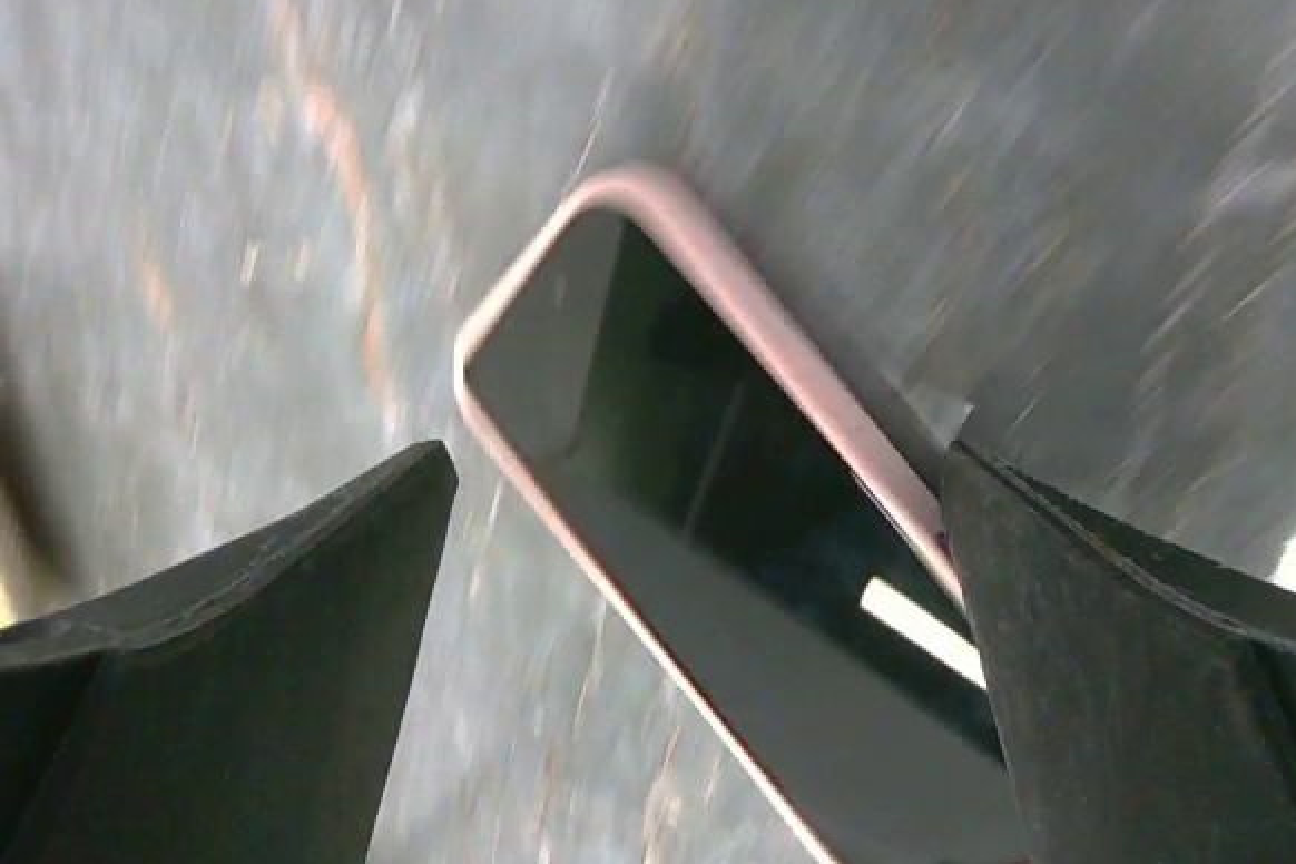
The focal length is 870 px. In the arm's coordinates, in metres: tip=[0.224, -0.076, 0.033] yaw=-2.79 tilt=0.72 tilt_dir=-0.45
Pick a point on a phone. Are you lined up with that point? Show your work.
Phone: at (651, 399)
Where the gripper would land if lowered vertically: (742, 421)
Gap right in the picture ≈ -0.020 m
Gap up in the picture ≈ 0.000 m
Picture right, in the arm's axes = (cos(yaw), sin(yaw)) = (cos(-2.79), sin(-2.79)) = (-0.939, -0.344)
Picture up, in the arm's axes = (-sin(yaw), cos(yaw)) = (0.344, -0.939)
Move = gap right × picture right + gap up × picture up = -0.020 × (-0.939, -0.344) + 0.000 × (0.344, -0.939) = (0.019, 0.007) m
New position = tip + move = (0.224, -0.076) + (0.019, 0.007) = (0.243, -0.069) m
Length of the move = √(0.019² + 0.007²) = 0.02025 m
Lined up (within 0.02 m)? 0.02025 ≥ 0.02, so no
